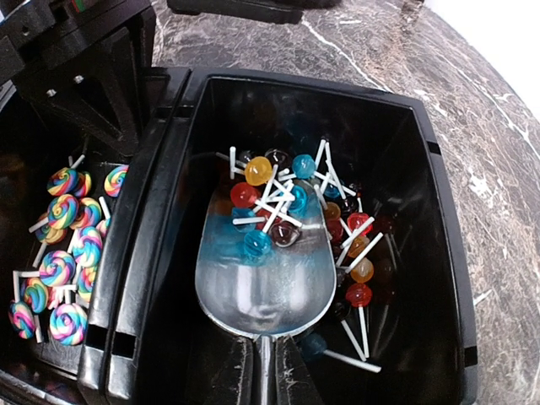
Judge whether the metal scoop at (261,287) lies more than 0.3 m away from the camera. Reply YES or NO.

NO

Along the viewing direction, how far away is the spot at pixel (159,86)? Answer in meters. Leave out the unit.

0.131

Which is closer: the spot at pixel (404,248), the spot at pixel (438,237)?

spot at pixel (438,237)

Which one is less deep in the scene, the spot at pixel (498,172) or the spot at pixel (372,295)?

spot at pixel (372,295)

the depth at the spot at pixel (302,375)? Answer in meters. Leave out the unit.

0.063

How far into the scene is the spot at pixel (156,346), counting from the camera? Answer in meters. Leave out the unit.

0.084

